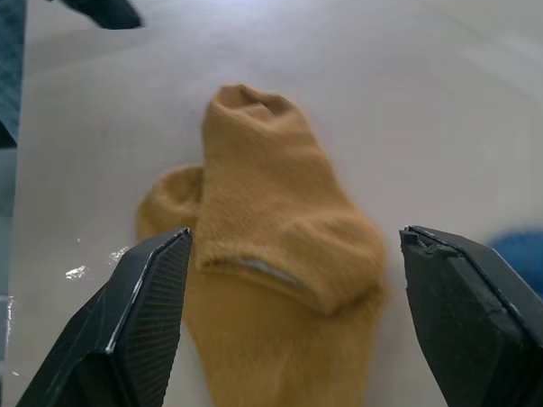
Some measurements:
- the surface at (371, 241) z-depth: 16.9 centimeters
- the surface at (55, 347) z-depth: 6.0 centimeters
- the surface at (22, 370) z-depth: 16.4 centimeters
